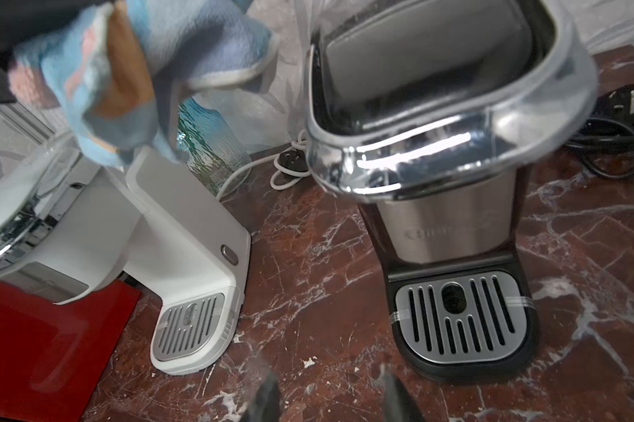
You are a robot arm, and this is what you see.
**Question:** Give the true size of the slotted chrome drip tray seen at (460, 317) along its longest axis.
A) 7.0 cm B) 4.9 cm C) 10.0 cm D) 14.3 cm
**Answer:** C

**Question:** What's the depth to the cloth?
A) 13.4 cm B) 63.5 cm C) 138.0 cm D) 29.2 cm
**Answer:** A

